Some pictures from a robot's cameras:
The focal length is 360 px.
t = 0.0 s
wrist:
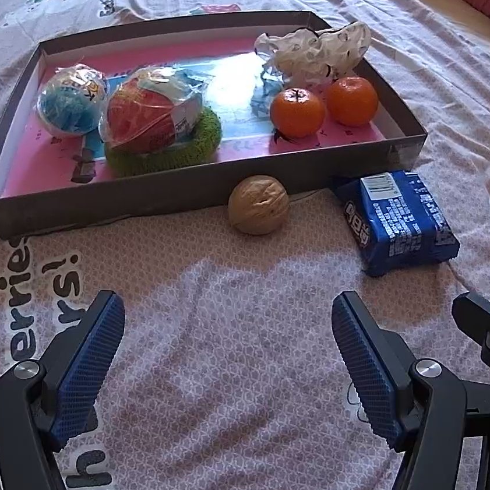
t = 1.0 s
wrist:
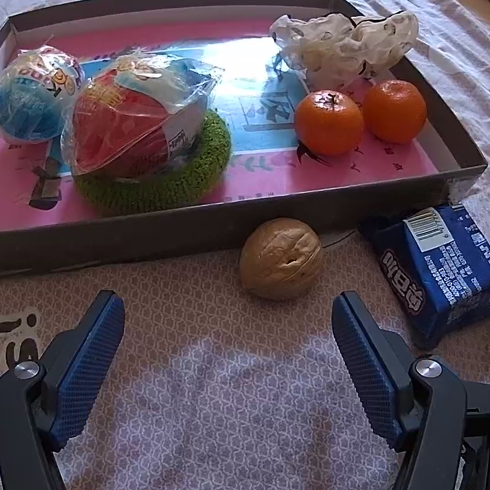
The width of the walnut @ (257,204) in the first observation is 34 millimetres.
